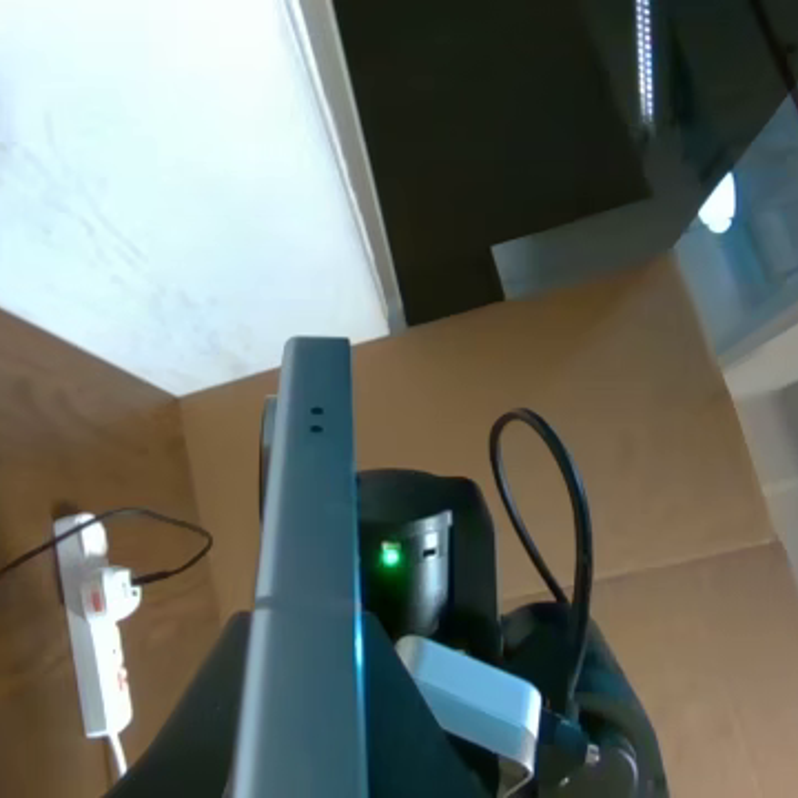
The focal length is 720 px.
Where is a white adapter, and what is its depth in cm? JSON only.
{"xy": [100, 590], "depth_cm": 66.8}
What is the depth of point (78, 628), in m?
0.676
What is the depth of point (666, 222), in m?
0.959
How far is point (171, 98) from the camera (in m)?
0.474
